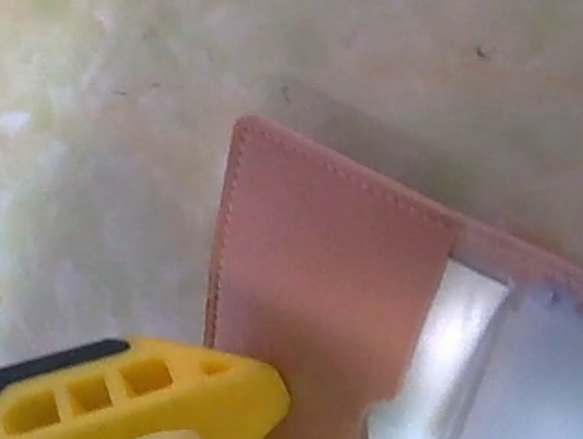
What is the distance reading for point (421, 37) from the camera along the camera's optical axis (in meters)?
0.146

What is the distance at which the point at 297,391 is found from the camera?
175 mm

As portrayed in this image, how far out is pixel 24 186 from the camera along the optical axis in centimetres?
26.1

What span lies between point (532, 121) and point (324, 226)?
0.181 feet

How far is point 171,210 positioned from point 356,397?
77 mm

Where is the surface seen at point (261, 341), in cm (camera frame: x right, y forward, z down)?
(-0.7, 18.2, 3.0)

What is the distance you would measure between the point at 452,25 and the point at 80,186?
0.140 metres

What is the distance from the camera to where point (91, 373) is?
0.544ft

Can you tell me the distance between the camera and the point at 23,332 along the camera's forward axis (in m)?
0.266

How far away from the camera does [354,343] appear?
0.529 ft

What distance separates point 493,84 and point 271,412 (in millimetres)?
91

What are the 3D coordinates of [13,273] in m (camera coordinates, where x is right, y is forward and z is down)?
(-0.095, 0.268, 0.018)

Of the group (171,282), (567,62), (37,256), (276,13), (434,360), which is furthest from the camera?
(37,256)

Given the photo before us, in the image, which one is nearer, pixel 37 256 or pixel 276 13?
pixel 276 13

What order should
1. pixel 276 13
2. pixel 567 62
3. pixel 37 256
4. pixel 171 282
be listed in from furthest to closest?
pixel 37 256 → pixel 171 282 → pixel 276 13 → pixel 567 62

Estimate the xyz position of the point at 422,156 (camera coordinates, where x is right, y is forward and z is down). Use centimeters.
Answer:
(2.7, 14.7, -1.3)

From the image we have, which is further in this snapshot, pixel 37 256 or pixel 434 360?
pixel 37 256

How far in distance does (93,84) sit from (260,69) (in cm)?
7.3

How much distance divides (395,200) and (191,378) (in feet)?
0.195

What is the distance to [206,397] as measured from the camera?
0.532 ft

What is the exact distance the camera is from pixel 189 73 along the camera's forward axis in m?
0.198

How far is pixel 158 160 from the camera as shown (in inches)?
8.23
